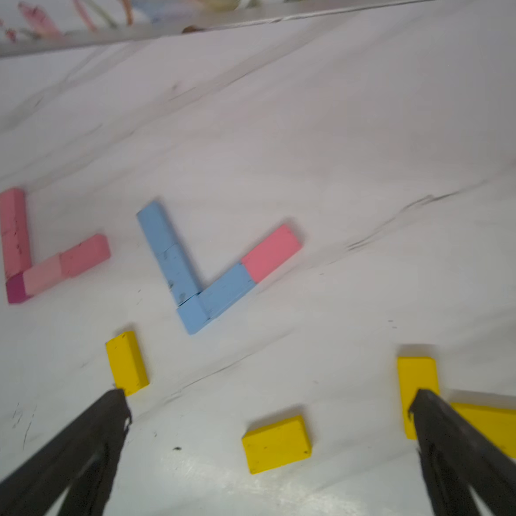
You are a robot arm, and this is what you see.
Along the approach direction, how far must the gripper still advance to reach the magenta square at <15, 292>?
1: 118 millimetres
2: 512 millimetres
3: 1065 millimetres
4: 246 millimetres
4
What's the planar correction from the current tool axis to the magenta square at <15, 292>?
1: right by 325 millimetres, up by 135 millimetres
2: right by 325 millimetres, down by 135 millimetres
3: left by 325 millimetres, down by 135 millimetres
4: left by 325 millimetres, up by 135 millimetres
3
